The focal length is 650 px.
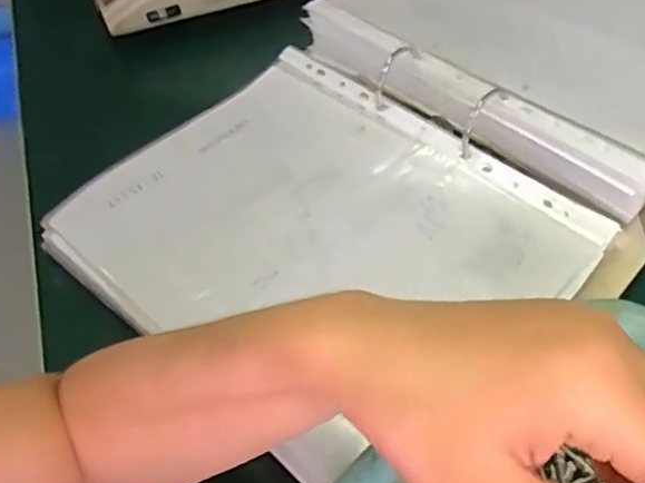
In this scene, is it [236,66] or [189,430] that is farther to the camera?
[236,66]

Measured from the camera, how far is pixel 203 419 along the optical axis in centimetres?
26.2

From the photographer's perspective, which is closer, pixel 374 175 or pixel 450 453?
pixel 450 453

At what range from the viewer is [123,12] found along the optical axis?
561 mm

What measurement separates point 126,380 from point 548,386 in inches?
7.28

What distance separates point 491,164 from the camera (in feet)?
1.432

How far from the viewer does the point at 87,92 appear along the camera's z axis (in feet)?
1.982

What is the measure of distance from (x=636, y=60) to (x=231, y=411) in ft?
1.300

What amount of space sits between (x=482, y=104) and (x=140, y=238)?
0.243 meters

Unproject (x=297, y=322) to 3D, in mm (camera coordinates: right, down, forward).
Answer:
(-8, 28, 230)

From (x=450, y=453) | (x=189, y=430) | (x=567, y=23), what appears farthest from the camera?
(x=567, y=23)

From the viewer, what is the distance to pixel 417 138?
46.4cm

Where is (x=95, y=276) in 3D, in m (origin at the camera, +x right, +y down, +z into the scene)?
(-0.139, 0.021, 0.421)

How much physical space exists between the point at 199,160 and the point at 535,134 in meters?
0.239

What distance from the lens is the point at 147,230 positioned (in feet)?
1.447

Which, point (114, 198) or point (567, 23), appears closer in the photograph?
point (114, 198)

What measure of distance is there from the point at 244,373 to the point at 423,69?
0.310m

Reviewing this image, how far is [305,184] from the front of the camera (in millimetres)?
463

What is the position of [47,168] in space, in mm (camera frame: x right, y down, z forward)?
(-257, -70, 641)

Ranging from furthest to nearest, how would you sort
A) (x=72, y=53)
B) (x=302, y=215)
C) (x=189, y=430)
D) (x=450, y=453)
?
1. (x=72, y=53)
2. (x=302, y=215)
3. (x=189, y=430)
4. (x=450, y=453)

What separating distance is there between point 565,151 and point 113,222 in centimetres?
30.4

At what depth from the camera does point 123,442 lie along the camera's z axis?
0.930 feet

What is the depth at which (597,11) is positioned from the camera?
503 millimetres
